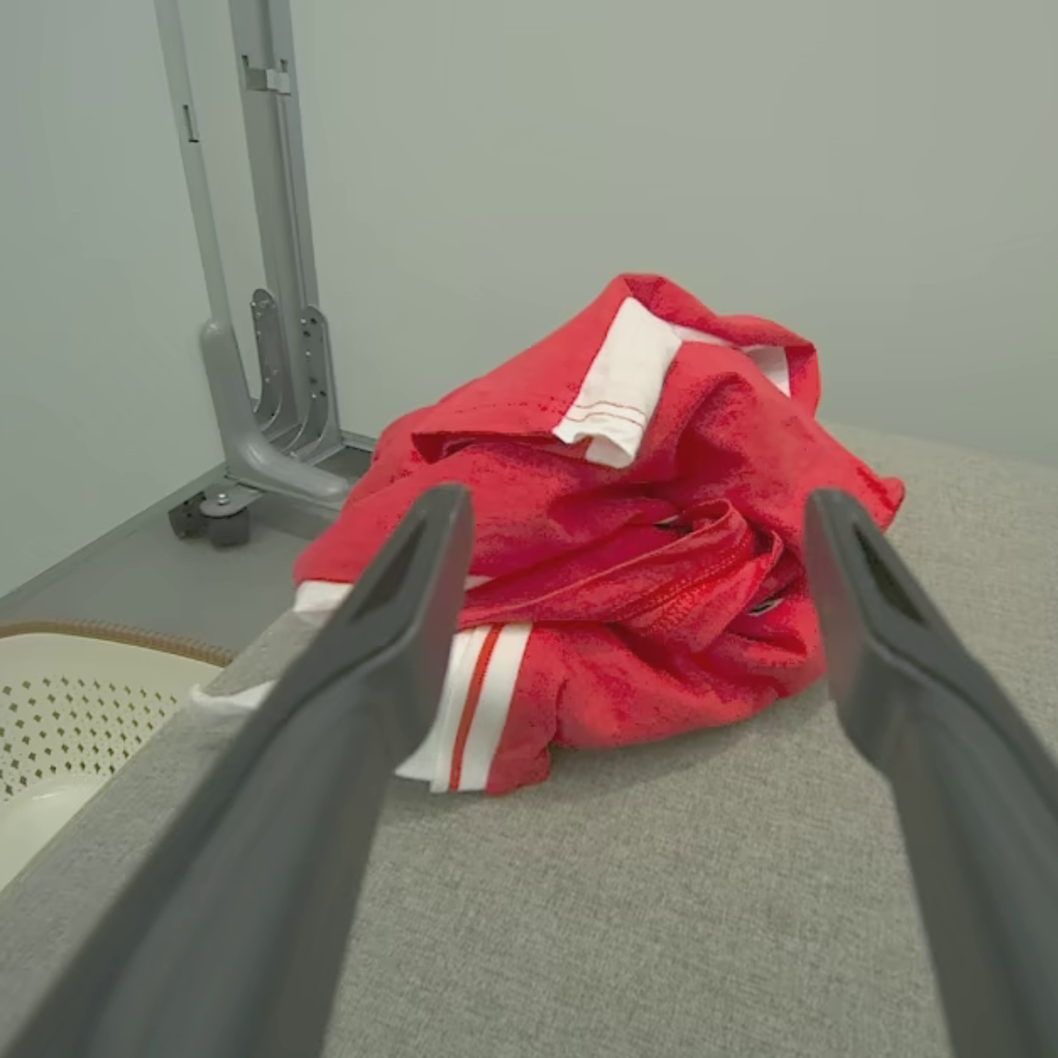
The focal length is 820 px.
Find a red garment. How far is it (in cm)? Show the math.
Pixel: (638, 448)
Edges: (489, 376), (713, 725)
Apparent size = √((713 - 489)² + (725 - 376)²) = 415 px
Actual size ≈ 13.3 cm
Depth = focal length × actual size / apparent size = 820 × 13.3 / 415 = 26.3 cm
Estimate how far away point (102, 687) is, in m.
0.627
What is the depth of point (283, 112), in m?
0.875
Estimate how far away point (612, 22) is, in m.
0.727
